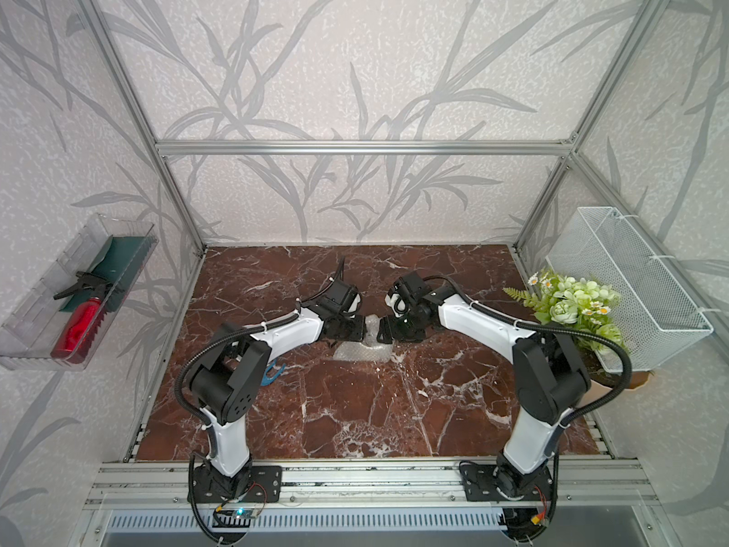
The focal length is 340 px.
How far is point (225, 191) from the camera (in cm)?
109.3
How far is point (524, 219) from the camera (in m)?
1.187
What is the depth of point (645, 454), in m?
0.765
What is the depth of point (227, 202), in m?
1.127
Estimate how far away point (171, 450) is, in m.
0.800
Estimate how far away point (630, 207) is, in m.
0.802
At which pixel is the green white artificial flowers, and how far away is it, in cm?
(583, 304), 67.5 cm
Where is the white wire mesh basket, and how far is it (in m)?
(654, 324), 0.601 m
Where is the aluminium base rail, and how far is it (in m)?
(155, 484), 0.765 m
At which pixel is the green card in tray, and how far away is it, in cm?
(128, 258), 69.6 cm
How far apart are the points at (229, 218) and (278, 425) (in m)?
0.709
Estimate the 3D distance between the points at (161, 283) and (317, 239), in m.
0.539
